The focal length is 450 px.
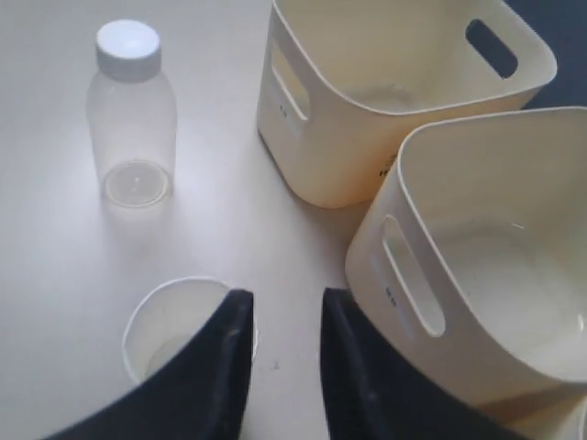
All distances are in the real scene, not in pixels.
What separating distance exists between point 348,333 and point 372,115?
9.51 inches

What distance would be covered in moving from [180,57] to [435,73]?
29.1cm

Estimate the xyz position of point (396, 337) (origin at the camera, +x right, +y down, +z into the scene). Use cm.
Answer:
(7.3, 9.5, 31.7)

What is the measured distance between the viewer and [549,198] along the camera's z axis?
438 millimetres

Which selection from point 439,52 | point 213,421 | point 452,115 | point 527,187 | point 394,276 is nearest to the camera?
point 213,421

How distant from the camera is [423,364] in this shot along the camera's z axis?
0.29m

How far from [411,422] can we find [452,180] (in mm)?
353

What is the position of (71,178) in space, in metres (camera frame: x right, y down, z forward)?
(-0.189, -0.020, 0.390)

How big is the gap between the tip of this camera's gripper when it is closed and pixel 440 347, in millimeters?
184

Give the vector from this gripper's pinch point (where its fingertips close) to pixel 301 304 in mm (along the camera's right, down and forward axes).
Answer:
(8, 53, 249)

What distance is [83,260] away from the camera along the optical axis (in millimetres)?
352

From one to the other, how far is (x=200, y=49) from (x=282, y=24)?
8.02 inches

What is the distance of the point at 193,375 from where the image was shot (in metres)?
0.08

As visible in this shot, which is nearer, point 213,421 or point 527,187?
point 213,421

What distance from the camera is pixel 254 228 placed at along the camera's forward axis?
1.312 feet

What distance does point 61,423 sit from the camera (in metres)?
0.29

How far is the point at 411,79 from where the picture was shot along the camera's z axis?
1.784 feet

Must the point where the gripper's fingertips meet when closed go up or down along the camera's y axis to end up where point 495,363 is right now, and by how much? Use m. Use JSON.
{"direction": "down", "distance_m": 0.054}

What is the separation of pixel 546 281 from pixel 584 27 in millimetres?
321

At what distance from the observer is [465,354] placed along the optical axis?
0.26 meters

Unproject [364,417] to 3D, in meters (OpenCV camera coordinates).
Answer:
(0.011, 0.033, 0.070)

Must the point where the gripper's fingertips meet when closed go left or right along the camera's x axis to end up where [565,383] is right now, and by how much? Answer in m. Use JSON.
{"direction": "right", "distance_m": 0.137}

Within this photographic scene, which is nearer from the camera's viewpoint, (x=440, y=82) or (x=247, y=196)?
(x=247, y=196)

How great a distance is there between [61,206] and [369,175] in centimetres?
25.6

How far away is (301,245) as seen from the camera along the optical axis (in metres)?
0.40

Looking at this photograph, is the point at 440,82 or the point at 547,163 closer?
the point at 547,163

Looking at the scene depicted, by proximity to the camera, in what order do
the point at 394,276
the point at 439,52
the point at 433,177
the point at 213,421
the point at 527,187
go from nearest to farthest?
the point at 213,421 → the point at 394,276 → the point at 433,177 → the point at 527,187 → the point at 439,52
